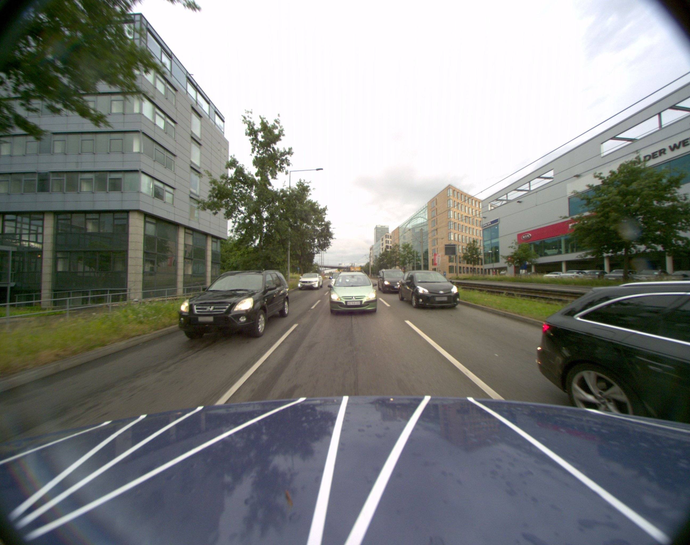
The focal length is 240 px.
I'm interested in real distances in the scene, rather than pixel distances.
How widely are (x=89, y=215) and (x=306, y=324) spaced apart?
2546cm

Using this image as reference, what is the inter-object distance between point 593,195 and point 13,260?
175 feet

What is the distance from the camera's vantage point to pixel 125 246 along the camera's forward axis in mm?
20728

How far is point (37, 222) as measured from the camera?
23454 millimetres

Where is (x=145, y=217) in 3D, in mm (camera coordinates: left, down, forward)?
(17983, -5154, 21674)

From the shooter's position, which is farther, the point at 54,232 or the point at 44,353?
the point at 54,232

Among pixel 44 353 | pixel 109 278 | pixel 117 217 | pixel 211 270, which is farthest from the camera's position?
pixel 211 270

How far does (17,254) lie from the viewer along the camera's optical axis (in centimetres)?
2114

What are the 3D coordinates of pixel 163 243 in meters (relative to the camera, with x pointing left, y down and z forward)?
(17.83, -3.09, 23.68)

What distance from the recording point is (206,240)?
99.0 feet

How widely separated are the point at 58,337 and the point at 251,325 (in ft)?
15.2

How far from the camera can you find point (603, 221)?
21.6 metres

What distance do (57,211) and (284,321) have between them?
26383 mm

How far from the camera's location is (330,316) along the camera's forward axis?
900cm

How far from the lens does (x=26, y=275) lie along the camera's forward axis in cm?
2117

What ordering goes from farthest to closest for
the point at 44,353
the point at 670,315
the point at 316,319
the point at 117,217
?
1. the point at 117,217
2. the point at 316,319
3. the point at 44,353
4. the point at 670,315

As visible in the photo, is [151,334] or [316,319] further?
[316,319]

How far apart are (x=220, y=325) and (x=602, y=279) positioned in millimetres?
34105

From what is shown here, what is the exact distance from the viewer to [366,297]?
8401mm

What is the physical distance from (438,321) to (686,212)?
24.9 metres

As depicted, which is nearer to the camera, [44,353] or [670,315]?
[670,315]

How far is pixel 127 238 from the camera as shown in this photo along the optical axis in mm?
20714

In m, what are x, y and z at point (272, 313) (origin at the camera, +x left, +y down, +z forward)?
(2.15, 1.11, 7.05)
